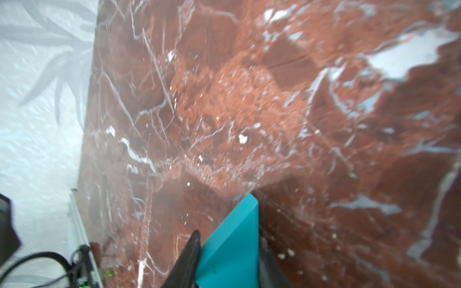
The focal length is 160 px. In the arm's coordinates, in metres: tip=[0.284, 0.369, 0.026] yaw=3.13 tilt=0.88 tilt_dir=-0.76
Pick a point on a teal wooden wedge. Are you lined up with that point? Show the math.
Teal wooden wedge: at (232, 254)
Going straight down, the gripper lands at: (238, 229)
Gap right in the image ≈ 0.019 m (measured in the arm's xy plane; from this camera angle, the point appears left of the landing spot)
Gap up in the image ≈ 0.003 m
Image right, in the arm's axes = (cos(yaw), sin(yaw)) = (cos(3.13), sin(3.13)) = (-1.000, 0.012)
Image up, in the arm's axes = (-sin(yaw), cos(yaw)) = (-0.012, -1.000)
Move = gap right × image right + gap up × image up = 0.019 × (-1.000, 0.012) + 0.003 × (-0.012, -1.000) = (-0.019, -0.003) m
New position = tip + move = (0.284, 0.369) + (-0.019, -0.003) = (0.265, 0.366) m
Distance to move = √((-0.019)² + (-0.003)²) = 0.019 m
Lined up (within 0.02 m)? 0.019 < 0.02, so yes
